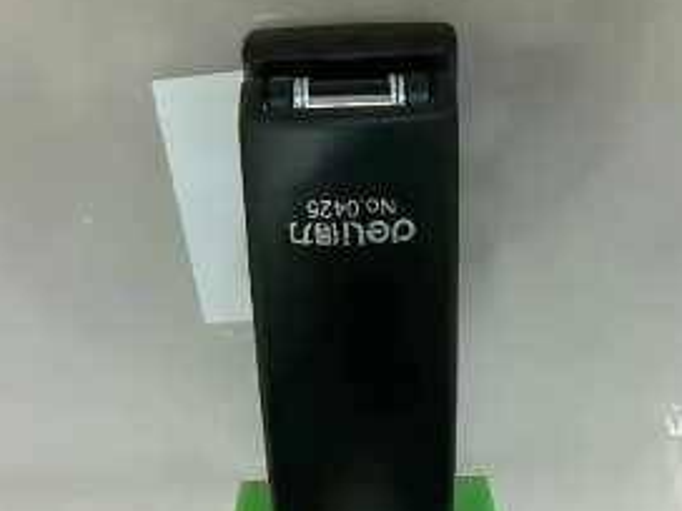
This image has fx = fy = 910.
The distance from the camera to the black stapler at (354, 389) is 4.7 inches.
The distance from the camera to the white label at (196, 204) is 6.2 inches.
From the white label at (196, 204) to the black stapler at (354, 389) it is 2.1 inches.
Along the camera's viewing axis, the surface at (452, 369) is 4.7 inches out.
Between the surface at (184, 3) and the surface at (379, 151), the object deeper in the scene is the surface at (184, 3).
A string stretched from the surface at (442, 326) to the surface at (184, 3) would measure 2.5 inches.
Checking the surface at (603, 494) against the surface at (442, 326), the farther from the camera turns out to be the surface at (603, 494).
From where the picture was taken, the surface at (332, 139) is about 4.3 inches away.
